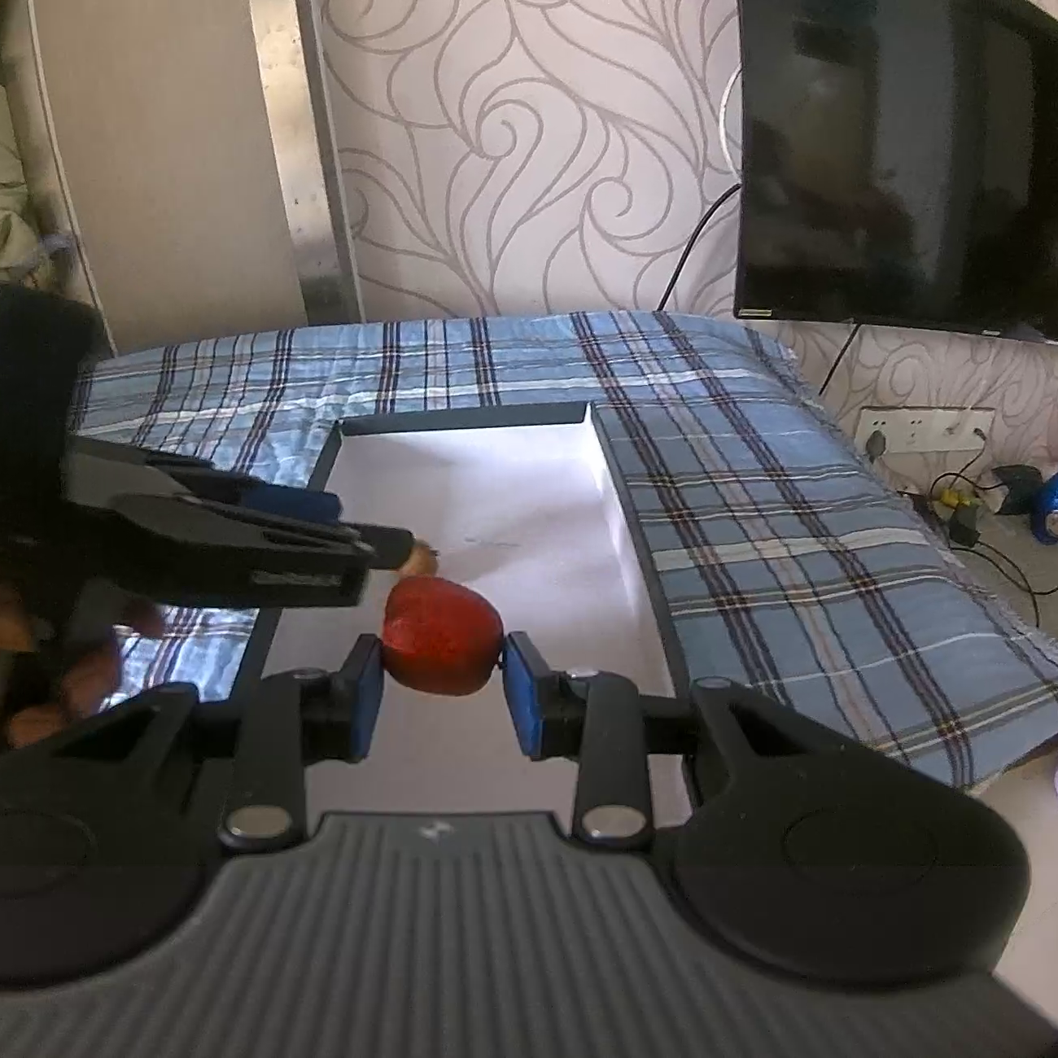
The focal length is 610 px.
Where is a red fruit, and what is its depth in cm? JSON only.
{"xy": [444, 633], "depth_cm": 13.3}
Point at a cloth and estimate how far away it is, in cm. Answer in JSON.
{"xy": [806, 582], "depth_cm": 28.3}
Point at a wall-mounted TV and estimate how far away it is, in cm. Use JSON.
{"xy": [846, 181], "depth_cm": 50.1}
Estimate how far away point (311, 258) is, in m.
0.63
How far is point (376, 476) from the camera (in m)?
0.40
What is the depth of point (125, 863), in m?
0.04
